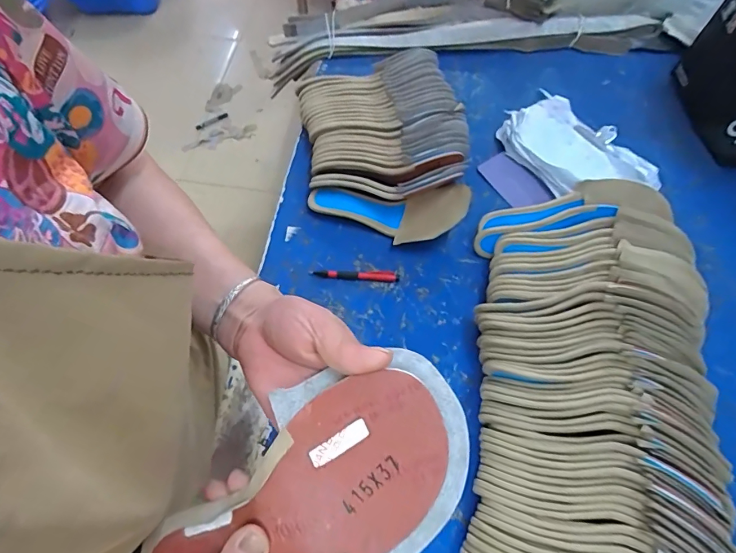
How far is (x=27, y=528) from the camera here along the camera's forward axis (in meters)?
0.14

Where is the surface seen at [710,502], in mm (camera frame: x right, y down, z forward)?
(322, 213, 397)

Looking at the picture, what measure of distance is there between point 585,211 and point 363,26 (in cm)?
54.6

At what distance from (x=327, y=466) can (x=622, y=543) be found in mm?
344

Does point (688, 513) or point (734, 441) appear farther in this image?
point (734, 441)

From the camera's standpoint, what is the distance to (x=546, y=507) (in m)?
0.43

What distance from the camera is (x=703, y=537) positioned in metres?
0.39

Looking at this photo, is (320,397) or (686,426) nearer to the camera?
(320,397)

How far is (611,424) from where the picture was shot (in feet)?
1.45

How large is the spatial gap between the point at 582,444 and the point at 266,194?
136.0cm

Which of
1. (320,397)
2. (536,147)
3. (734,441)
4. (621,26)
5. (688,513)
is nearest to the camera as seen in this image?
(320,397)

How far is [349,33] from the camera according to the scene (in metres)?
0.79

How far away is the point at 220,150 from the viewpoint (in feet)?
5.08

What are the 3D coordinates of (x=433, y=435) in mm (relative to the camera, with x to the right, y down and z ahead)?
(36, 89, 231)

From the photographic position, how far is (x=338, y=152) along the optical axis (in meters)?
0.64

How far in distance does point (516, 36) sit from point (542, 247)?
47.7 centimetres

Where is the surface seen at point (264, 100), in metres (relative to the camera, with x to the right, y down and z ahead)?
(-0.413, -0.693, 1.617)

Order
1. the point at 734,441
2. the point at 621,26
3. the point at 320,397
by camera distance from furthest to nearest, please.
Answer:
1. the point at 621,26
2. the point at 734,441
3. the point at 320,397

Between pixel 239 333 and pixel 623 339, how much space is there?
41.8 centimetres

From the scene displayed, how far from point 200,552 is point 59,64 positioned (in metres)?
0.30

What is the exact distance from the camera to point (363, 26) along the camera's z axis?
79.1cm

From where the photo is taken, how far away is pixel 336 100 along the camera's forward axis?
671 millimetres

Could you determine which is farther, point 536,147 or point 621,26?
point 621,26
